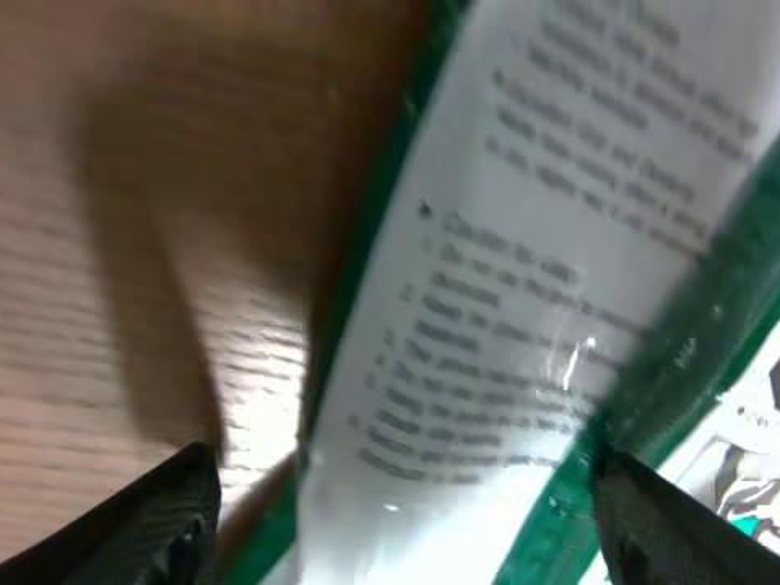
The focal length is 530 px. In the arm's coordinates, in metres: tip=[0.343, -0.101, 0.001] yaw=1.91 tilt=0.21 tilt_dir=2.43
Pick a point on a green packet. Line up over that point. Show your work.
Green packet: pixel (624, 213)
Where the gripper would land: (404, 479)
Gap right in the picture ≈ 0.032 m
Gap up in the picture ≈ 0.049 m
Picture right, in the arm's axes = (cos(yaw), sin(yaw)) = (cos(1.91), sin(1.91)) = (-0.333, 0.943)
Picture up, in the arm's axes = (-sin(yaw), cos(yaw)) = (-0.943, -0.333)
Move = gap right · picture right + gap up · picture up = 0.032 · (-0.333, 0.943) + 0.049 · (-0.943, -0.333) = (-0.057, 0.014) m
Goal = tip + move = (0.343, -0.101) + (-0.057, 0.014) = (0.286, -0.087) m
Distance to move = √((-0.057)² + 0.014²) = 0.059 m
Already lined up (within 0.02 m)? 0.059 ≥ 0.02, so no
